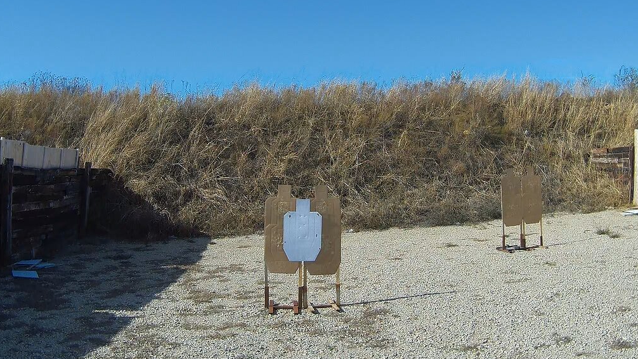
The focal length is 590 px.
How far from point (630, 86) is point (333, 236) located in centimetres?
1540

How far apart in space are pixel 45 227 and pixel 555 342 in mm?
8014

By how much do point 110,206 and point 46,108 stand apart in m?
4.58

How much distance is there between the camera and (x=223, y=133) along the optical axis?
49.7ft

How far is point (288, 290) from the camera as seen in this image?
7.11 metres

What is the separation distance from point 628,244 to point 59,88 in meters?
14.8

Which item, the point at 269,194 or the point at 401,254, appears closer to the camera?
the point at 401,254

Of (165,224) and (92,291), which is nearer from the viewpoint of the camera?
(92,291)

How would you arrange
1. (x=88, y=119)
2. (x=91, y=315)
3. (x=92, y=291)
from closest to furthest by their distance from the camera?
(x=91, y=315)
(x=92, y=291)
(x=88, y=119)

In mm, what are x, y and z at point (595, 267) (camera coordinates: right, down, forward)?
(3405, 1086, 7307)

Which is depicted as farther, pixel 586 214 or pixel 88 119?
pixel 88 119

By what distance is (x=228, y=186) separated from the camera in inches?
549

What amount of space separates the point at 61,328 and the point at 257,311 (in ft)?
6.05

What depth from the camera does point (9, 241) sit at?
8281 mm

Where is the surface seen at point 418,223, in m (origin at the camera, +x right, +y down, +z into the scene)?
(2.16, 0.95, 12.80)

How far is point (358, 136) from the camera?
15.2 meters

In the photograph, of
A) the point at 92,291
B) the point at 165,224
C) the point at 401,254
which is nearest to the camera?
the point at 92,291

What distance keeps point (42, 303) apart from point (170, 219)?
6.17 metres

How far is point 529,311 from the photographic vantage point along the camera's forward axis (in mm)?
5606

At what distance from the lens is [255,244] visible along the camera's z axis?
37.4ft

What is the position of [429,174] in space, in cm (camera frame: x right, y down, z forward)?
(271, -12, 1458)

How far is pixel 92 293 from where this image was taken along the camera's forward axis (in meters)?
7.04

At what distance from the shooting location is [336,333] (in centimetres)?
529
